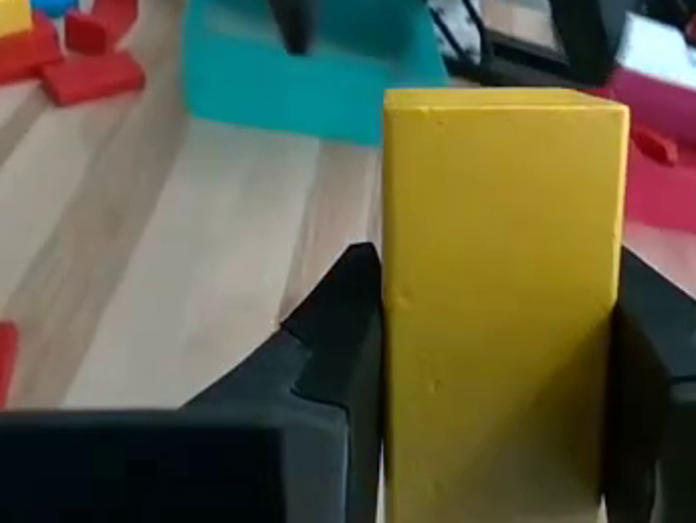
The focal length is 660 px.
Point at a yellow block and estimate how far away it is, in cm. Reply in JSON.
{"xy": [501, 154], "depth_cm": 7.8}
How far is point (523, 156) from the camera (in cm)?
7.8
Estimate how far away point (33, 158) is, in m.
0.389
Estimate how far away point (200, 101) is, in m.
0.448
